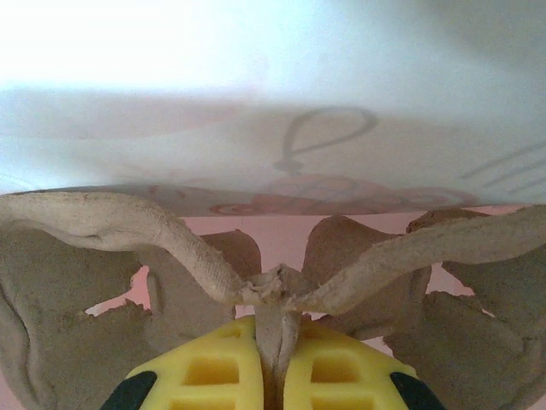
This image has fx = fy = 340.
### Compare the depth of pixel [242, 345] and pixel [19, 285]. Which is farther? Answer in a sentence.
Measured from the camera, the farther of pixel [242, 345] and pixel [19, 285] is pixel [19, 285].

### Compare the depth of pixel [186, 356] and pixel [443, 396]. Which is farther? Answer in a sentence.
Measured from the camera, the farther of pixel [186, 356] and pixel [443, 396] is pixel [443, 396].

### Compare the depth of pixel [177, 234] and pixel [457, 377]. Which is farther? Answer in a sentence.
Measured from the camera, the farther of pixel [177, 234] and pixel [457, 377] is pixel [457, 377].

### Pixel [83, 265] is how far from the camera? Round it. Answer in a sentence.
From the look of it, pixel [83, 265] is 4 inches from the camera.

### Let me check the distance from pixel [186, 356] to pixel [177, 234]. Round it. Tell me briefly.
The distance of pixel [186, 356] from pixel [177, 234] is about 1 inch.

